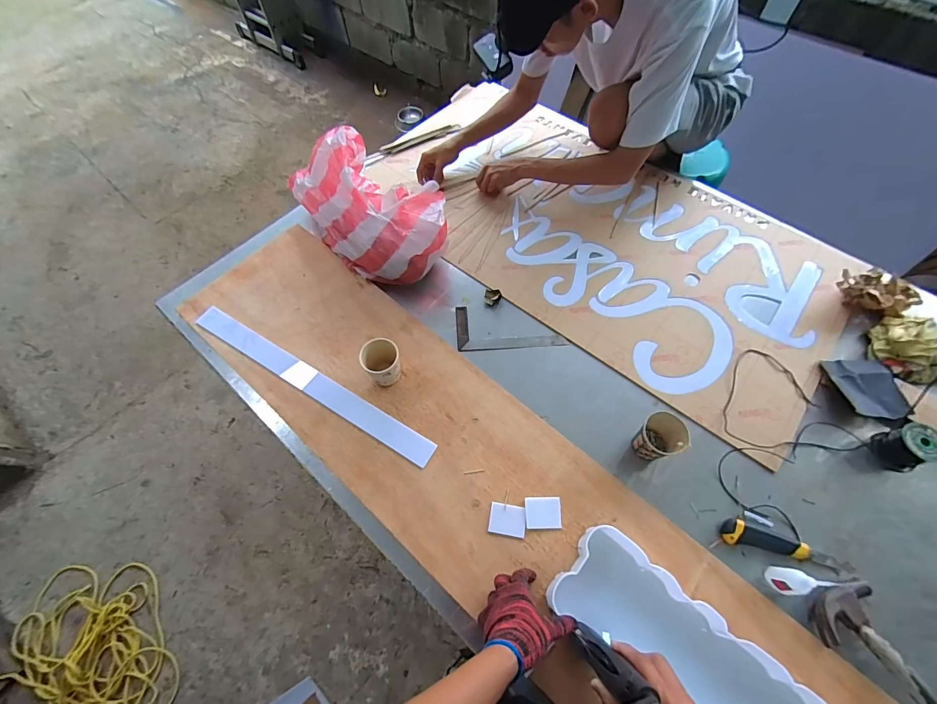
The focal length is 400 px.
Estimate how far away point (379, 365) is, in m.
0.76
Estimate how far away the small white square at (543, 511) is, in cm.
70.3
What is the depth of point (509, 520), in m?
0.70
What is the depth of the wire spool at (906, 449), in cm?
73.1
